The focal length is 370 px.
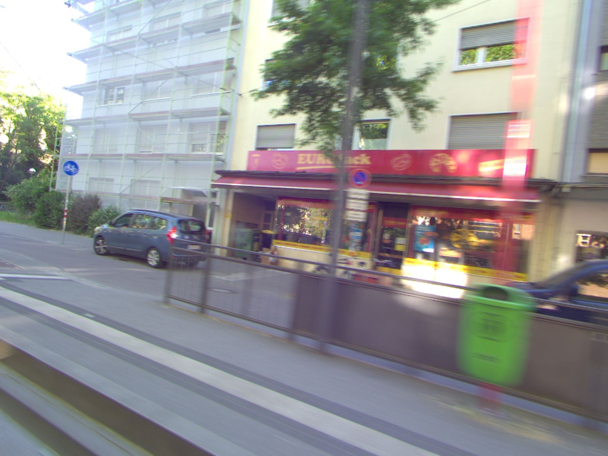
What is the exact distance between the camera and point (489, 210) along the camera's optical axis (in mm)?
12012

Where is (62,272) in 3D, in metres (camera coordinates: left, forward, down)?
(5.09, 7.59, 0.90)

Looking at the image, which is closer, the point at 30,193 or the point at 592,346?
the point at 592,346

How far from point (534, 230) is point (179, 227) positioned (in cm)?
1040

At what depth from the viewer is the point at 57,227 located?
20.1m

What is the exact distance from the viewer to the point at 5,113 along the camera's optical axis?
131 feet

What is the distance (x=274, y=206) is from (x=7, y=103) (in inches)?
1768

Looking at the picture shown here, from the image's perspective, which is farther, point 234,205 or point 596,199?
point 234,205

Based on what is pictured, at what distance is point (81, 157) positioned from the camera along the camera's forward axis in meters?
20.8

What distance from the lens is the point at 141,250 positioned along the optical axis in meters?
11.3

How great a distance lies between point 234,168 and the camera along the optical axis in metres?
16.8

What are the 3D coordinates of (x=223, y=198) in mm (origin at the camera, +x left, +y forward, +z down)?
(3635, 16755, -1281)

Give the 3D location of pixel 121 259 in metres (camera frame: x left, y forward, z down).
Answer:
(6.12, 12.23, 1.01)

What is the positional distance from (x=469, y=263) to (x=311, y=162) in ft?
22.7

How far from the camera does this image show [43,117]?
1438 inches

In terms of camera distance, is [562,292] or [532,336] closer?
[532,336]

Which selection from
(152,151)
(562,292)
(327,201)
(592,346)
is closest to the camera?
(592,346)

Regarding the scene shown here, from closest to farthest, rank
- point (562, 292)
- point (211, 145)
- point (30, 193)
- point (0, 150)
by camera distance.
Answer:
point (562, 292) → point (211, 145) → point (30, 193) → point (0, 150)

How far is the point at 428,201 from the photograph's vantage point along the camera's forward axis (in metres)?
11.5

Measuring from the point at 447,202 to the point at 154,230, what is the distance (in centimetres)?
884

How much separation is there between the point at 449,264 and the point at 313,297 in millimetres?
12189

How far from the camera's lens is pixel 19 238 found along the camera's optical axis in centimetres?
1436

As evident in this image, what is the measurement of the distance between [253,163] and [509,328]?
529 inches
